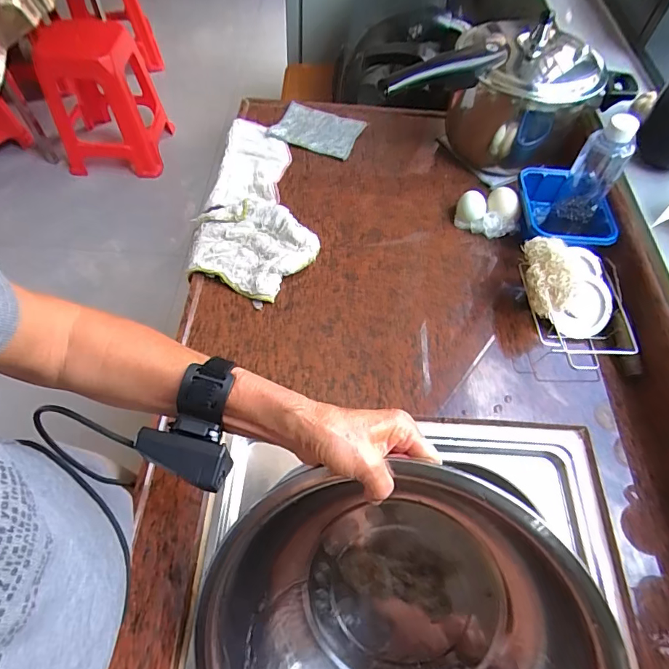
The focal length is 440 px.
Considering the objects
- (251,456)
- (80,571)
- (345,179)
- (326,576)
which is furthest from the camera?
(345,179)

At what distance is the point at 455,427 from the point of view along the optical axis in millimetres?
515

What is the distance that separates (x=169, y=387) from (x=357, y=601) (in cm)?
29.2

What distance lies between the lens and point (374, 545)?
0.432 m

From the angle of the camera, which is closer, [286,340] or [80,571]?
[80,571]

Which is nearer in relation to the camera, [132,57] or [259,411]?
[259,411]

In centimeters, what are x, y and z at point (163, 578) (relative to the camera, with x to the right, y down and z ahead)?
(-16.4, 23.4, 41.9)

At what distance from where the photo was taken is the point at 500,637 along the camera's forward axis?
0.406 meters

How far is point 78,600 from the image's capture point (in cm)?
29.2

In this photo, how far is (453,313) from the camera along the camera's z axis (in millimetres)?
591

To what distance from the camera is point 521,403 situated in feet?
1.741

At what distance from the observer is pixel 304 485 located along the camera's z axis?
34.8cm

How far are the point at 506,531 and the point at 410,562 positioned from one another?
0.097 meters

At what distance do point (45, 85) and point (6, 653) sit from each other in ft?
8.144

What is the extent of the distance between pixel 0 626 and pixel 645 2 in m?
1.180

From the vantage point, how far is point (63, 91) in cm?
207.9

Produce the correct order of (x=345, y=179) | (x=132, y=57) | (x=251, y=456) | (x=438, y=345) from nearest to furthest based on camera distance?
(x=251, y=456) → (x=438, y=345) → (x=345, y=179) → (x=132, y=57)

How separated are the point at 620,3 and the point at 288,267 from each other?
0.893 m

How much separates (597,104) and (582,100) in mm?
53

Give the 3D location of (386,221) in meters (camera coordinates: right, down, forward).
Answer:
(0.080, -0.174, 0.669)

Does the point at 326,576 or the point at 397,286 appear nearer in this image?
the point at 326,576

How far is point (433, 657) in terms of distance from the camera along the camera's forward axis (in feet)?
1.386

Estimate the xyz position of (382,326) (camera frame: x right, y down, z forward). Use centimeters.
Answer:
(6.4, -1.1, 57.3)
